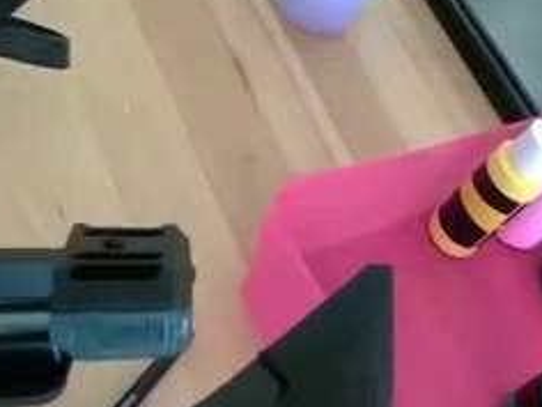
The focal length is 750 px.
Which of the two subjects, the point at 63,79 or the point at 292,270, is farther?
the point at 63,79

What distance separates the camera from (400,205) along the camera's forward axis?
41.2 centimetres

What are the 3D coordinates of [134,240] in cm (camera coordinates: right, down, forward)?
(-3.6, 1.0, 21.6)

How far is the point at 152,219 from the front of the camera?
37.4cm

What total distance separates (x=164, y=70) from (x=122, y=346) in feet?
0.850

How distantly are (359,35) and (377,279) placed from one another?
0.437m

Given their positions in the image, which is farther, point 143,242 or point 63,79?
point 63,79

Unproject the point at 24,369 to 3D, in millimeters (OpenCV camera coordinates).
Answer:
(-61, 41, 205)

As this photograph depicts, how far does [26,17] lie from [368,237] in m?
0.214

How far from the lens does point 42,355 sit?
0.207 metres

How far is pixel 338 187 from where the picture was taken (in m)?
0.351

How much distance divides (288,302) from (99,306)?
0.141 meters

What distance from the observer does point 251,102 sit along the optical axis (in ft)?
1.447

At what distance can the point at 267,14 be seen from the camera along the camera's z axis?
0.490 m

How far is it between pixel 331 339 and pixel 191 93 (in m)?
0.359

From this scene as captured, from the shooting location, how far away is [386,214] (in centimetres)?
41.4

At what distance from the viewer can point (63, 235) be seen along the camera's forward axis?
13.89 inches

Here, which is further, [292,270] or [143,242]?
[292,270]

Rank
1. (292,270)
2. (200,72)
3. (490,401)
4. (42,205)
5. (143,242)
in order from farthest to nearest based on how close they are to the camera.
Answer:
(200,72) > (490,401) > (42,205) > (292,270) > (143,242)

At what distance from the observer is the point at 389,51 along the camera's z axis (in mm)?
520

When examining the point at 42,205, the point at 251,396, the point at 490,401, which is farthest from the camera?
the point at 490,401

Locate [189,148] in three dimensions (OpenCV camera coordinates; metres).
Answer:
(-0.041, -0.029, 0.406)

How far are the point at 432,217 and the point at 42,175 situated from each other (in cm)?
21.0
